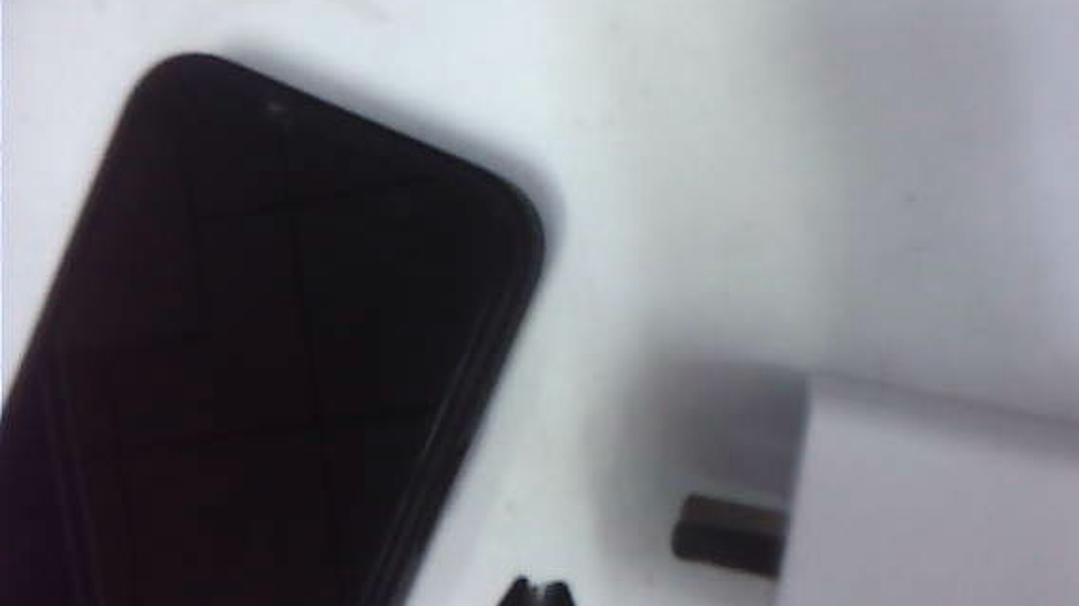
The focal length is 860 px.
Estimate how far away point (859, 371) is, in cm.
14.6
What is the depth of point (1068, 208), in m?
0.140
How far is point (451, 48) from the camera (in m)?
0.163
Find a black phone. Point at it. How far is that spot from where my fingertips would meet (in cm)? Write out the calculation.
Where the fingertips would meet: pixel (540, 594), depth ≈ 9.5 cm
Black phone: pixel (266, 399), depth ≈ 15.3 cm
Ahead = object depth − fingertip depth = 15.3 − 9.5 = 5.8 cm
Right of the fingertips ≈ -5.4 cm
Down from the fingertips ≈ -1.1 cm
Total distance = √(ahead² + right² + down²) = √(5.8² + (-5.4)² + (-1.1)²) = 8.0 cm
